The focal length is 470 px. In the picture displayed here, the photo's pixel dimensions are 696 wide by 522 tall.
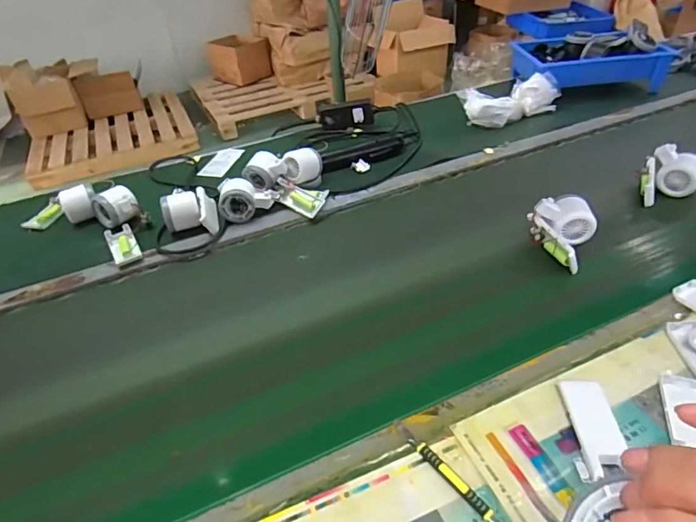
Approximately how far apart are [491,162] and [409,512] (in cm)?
67.6

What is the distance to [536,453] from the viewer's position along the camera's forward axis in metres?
0.43

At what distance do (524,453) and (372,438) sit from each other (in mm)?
140

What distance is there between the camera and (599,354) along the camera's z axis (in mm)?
510

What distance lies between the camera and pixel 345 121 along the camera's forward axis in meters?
1.04

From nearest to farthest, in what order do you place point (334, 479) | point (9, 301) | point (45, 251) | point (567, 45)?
point (334, 479), point (9, 301), point (45, 251), point (567, 45)

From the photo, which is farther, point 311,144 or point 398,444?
point 311,144

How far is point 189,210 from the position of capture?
2.474ft

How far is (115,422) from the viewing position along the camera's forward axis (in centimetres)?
52.2

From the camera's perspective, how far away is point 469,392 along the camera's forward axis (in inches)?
19.33

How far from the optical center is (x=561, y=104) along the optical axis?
104.1 centimetres

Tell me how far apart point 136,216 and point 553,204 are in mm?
664

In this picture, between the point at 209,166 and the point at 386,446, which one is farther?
the point at 209,166

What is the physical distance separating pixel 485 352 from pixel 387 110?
0.66m

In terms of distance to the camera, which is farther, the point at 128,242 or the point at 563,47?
the point at 563,47

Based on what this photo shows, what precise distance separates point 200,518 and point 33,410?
276mm

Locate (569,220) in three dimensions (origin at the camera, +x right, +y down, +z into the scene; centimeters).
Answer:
(31.0, -5.7, 65.8)

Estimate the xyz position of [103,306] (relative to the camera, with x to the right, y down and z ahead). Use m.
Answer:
(-0.349, 0.065, 0.661)

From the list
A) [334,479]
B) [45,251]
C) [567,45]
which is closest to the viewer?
[334,479]

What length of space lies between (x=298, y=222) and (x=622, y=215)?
51.5 cm

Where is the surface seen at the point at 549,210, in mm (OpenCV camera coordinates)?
(286, -73, 668)

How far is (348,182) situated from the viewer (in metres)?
0.87

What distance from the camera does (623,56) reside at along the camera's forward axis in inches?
41.19
